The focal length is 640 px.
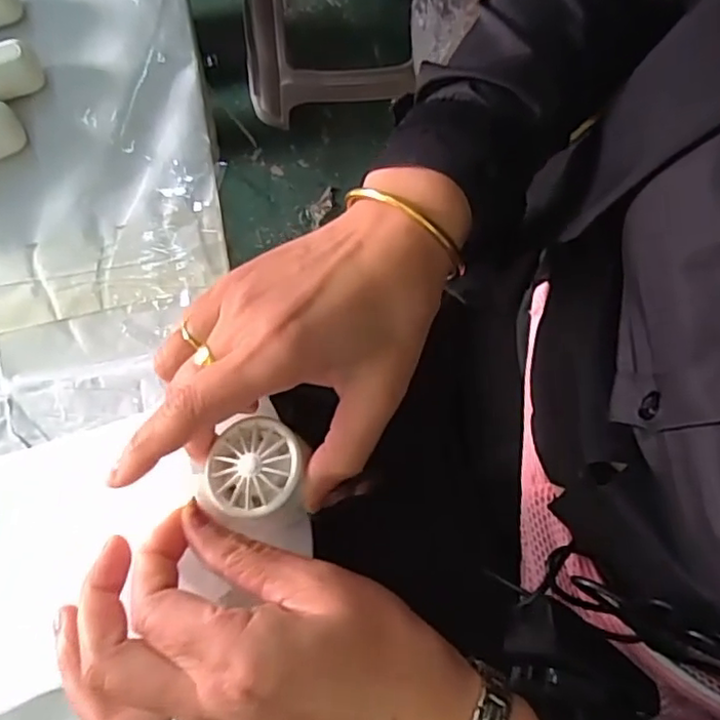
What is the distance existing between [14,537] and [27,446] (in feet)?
0.154

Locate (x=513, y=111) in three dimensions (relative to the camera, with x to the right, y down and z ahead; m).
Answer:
(0.069, -0.114, 0.291)

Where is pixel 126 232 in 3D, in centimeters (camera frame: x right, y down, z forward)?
(-13.6, -7.5, 36.5)

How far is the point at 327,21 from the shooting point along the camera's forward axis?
3.960 ft

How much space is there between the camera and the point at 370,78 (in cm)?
102.8

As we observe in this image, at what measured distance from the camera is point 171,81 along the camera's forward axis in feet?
1.254

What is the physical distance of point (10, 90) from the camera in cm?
36.3

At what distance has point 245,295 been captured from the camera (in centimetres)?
27.0

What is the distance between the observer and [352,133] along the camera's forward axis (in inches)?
45.62

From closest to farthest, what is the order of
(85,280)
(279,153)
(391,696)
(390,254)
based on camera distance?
(391,696) → (390,254) → (85,280) → (279,153)

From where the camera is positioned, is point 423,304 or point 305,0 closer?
point 423,304

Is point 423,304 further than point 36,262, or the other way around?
point 36,262

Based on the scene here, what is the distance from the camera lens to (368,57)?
1193 millimetres

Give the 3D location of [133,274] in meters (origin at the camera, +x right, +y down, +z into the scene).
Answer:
(-0.131, -0.050, 0.362)

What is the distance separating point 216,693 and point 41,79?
0.349 meters

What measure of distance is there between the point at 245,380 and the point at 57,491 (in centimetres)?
15.5

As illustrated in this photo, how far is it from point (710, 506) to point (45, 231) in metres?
0.353

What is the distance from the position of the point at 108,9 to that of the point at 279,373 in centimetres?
29.2

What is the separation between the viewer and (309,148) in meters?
1.168

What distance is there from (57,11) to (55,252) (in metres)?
0.160

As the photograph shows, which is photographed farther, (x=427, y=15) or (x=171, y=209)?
(x=427, y=15)

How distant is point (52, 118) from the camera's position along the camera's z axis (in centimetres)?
37.4

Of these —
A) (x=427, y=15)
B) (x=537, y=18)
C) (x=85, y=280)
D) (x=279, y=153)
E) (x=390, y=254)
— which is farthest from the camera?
(x=279, y=153)
